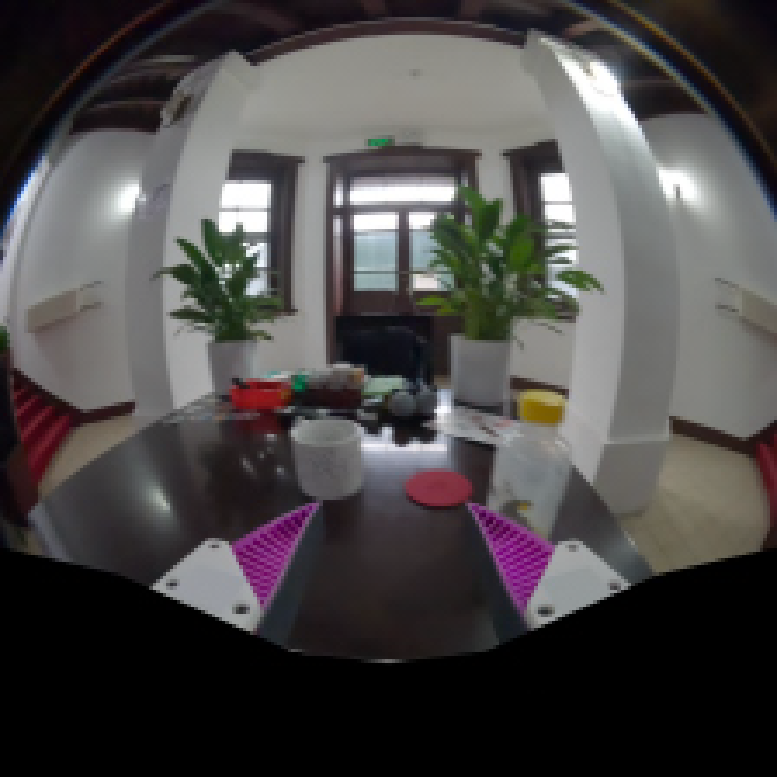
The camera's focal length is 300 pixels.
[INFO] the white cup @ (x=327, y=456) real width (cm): 8.2
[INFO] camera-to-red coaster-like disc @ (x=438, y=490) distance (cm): 37.9
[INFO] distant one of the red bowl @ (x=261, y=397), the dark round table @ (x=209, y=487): red bowl
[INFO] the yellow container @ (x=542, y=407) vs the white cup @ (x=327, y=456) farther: white cup
